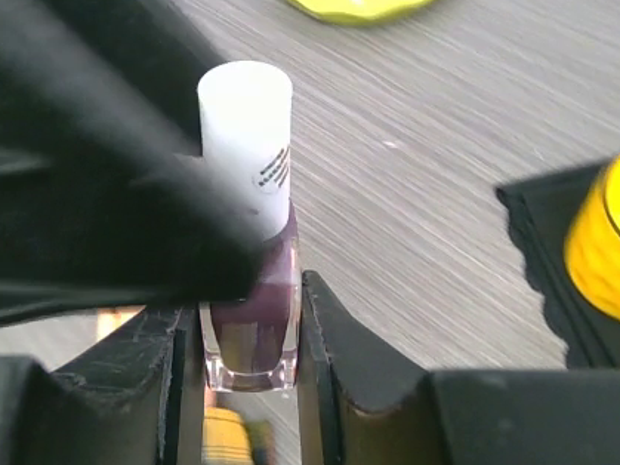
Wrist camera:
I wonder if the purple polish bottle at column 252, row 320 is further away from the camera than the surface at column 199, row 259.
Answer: Yep.
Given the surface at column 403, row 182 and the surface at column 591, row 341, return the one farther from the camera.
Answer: The surface at column 403, row 182.
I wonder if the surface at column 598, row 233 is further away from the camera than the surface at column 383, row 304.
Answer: Nope.
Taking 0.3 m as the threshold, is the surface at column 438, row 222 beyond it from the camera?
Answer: Yep.
